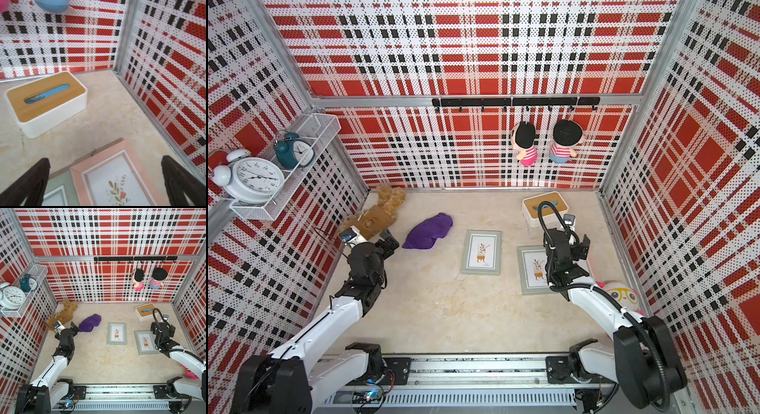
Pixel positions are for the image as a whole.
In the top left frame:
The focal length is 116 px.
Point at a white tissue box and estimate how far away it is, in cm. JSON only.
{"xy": [47, 103], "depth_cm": 29.2}
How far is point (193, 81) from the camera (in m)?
0.318
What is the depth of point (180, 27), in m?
0.320
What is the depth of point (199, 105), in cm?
31.9
